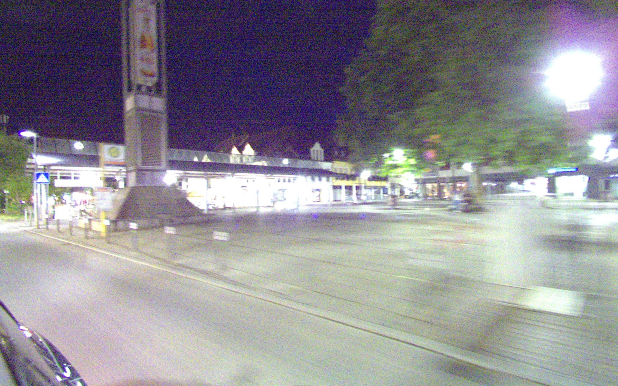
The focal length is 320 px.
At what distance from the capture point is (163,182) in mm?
17312

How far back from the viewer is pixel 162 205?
53.4 ft

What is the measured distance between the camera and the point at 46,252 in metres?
9.67

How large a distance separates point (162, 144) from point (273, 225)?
25.8 feet

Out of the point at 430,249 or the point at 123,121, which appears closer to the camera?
the point at 430,249

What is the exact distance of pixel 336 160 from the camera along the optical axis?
5736 cm

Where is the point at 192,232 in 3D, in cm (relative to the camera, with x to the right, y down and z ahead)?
(-454, 161, 1304)

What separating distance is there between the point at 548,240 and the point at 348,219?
9779 mm

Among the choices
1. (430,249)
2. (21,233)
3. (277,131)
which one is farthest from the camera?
(277,131)

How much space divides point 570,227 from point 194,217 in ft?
54.5

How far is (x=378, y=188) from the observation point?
2652 inches

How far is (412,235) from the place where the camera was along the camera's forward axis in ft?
34.5

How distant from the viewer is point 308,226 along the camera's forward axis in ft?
46.7

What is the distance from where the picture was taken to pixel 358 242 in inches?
376

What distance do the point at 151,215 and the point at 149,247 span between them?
6.39 m

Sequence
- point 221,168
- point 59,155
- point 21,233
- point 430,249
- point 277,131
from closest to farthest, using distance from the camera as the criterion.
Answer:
point 430,249
point 21,233
point 59,155
point 221,168
point 277,131

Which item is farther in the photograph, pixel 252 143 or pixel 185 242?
pixel 252 143

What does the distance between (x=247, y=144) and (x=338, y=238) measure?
45.5 meters

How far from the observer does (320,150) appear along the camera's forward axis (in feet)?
178

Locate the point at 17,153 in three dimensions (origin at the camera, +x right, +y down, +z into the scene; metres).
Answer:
(-22.76, -2.98, 25.50)

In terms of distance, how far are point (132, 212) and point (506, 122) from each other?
18.4 metres

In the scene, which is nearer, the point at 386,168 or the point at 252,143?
the point at 386,168

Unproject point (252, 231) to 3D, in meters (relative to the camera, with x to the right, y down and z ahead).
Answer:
(-2.03, 1.52, 12.58)
